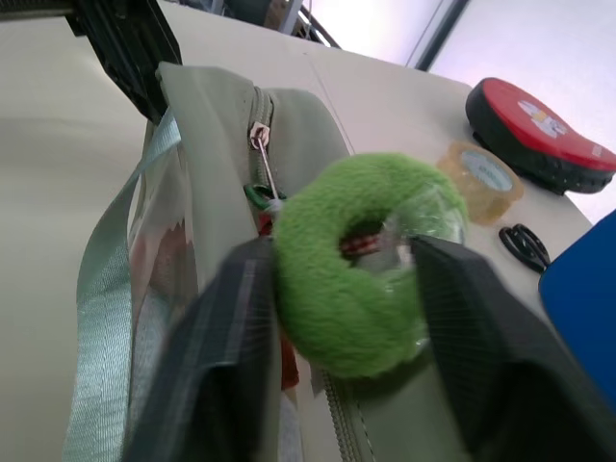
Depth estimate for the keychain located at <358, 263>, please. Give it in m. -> 0.105 metres
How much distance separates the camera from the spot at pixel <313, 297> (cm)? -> 9.1 centimetres
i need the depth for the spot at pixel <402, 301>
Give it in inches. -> 3.6 inches
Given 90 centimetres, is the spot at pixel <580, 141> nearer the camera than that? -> yes
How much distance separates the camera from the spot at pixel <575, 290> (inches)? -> 14.3 inches
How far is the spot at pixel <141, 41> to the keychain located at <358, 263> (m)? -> 0.150 metres
